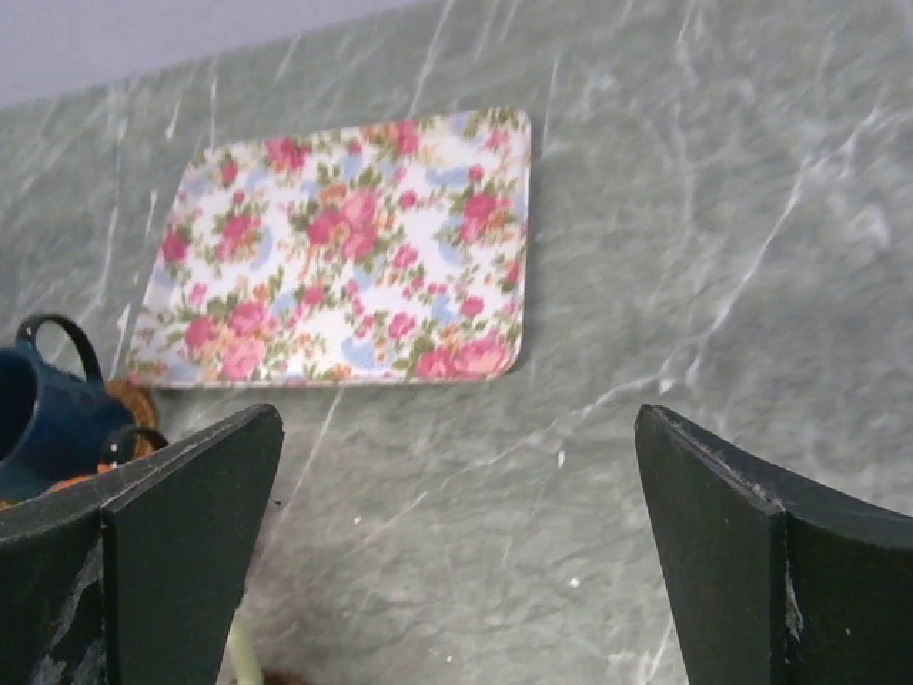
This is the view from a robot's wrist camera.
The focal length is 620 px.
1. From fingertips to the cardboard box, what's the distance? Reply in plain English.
This image doesn't seem to have a cardboard box in it.
2. Can you see a navy cup?
yes
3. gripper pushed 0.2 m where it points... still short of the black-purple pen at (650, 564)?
This photo doesn't show any black-purple pen.
